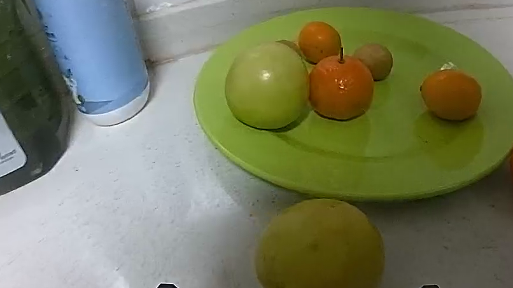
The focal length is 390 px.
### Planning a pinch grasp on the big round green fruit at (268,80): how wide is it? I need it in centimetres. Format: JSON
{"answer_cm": 4.6}

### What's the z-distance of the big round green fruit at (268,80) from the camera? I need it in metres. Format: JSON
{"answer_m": 0.203}

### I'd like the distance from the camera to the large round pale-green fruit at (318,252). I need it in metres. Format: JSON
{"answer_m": 0.131}

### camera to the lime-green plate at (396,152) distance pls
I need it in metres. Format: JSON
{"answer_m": 0.218}

